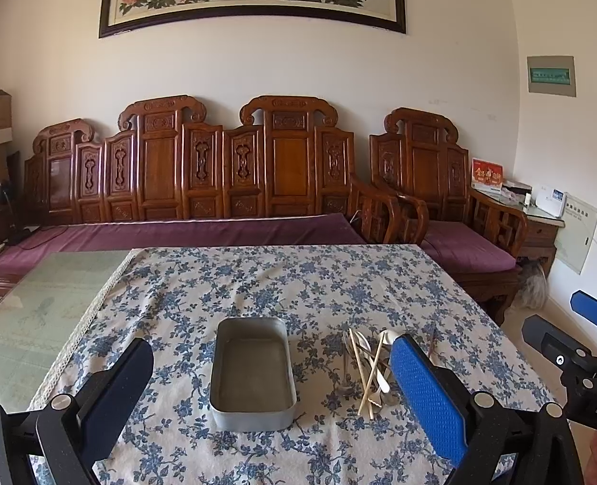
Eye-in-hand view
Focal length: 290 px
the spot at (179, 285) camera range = 0.70 m
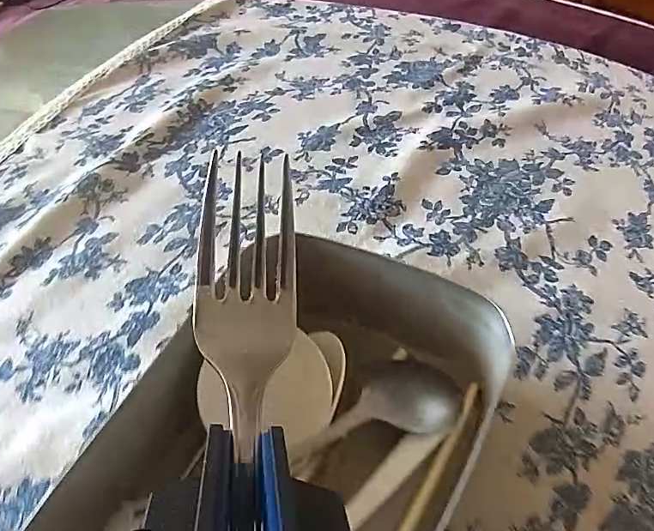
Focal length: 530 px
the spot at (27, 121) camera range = 0.46 m
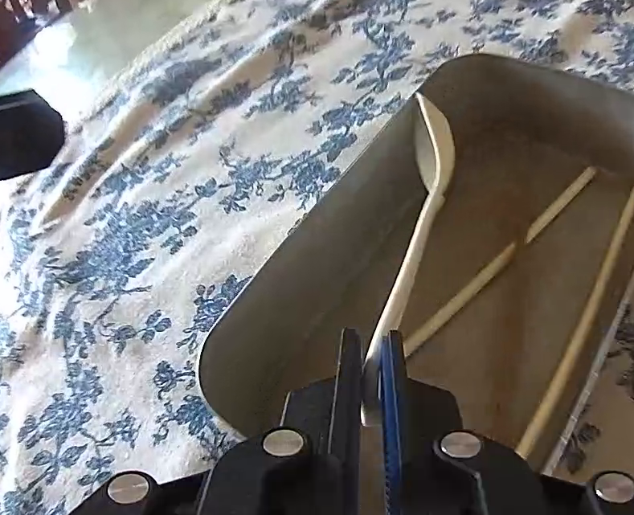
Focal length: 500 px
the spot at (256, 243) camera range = 0.27 m
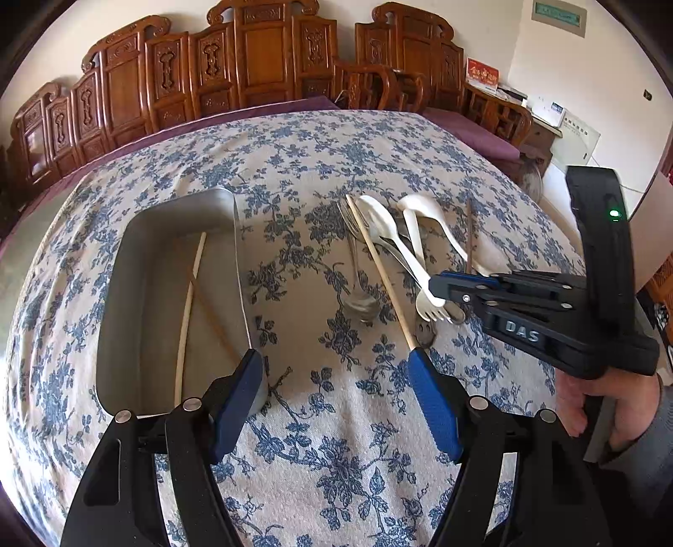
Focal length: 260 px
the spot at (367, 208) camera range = 0.29 m
